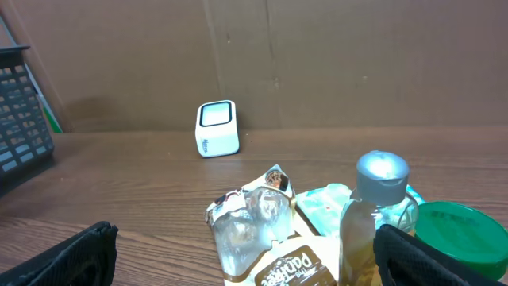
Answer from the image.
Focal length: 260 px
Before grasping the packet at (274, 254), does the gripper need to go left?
no
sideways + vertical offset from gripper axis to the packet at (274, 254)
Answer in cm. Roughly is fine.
In the gripper frame, pointing the fingers straight at the packet at (274, 254) calls for a shift of 2 cm to the right and 15 cm down.
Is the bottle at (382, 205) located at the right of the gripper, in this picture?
yes
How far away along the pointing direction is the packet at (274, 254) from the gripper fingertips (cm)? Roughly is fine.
12 cm or so.
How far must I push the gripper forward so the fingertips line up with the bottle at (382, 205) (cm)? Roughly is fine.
About 7 cm, forward only.
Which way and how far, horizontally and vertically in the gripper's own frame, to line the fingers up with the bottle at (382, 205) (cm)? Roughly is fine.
It's 9 cm to the right and 4 cm down.
